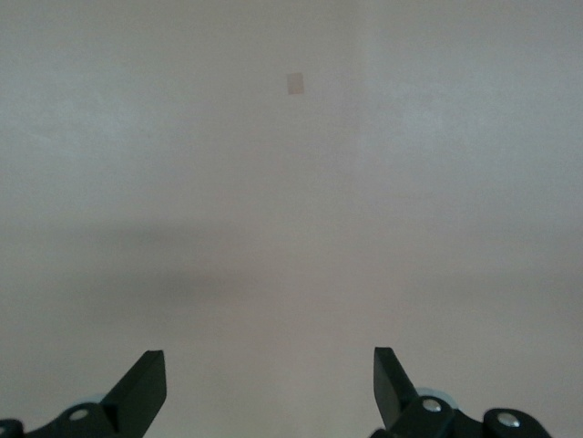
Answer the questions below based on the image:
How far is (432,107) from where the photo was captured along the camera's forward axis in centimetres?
53.1

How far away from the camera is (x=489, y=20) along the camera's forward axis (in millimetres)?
512

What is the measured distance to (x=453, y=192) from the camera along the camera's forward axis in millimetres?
551

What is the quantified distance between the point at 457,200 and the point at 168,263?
469mm

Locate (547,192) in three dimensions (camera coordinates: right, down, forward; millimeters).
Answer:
(398, -49, 551)

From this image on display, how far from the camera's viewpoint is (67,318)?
1.896 feet

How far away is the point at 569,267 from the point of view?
0.570m

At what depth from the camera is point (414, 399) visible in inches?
4.39

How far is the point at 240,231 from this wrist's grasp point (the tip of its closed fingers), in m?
0.404

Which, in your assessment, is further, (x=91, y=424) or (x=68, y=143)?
(x=68, y=143)

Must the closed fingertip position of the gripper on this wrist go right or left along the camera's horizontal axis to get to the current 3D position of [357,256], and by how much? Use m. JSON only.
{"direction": "right", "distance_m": 0.112}

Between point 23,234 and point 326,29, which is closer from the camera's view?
point 326,29

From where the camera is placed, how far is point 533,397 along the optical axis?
1.989 ft

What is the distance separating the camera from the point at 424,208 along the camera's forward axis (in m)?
0.555

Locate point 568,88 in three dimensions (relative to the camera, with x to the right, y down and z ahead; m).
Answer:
(0.413, -0.201, 0.527)

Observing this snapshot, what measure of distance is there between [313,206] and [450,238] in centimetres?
22.5

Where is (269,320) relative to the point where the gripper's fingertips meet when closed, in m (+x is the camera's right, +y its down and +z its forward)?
(-0.031, 0.099, 0.418)

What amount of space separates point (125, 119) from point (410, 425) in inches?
22.13

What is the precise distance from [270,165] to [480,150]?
0.325 m

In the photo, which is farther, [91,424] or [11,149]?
[11,149]

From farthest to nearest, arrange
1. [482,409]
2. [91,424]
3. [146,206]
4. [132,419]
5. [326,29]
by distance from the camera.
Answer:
1. [482,409]
2. [146,206]
3. [326,29]
4. [132,419]
5. [91,424]

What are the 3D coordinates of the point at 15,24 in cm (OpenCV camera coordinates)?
(-40.3, -28.7, 50.9)

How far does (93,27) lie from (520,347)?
84.1 centimetres

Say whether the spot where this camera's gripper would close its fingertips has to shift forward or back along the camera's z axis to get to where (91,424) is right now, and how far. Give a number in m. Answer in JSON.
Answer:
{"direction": "back", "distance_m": 0.066}

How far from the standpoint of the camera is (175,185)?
1.792 ft

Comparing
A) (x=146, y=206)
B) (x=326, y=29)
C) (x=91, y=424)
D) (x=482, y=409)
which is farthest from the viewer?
(x=482, y=409)

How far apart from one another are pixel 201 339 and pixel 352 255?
286mm
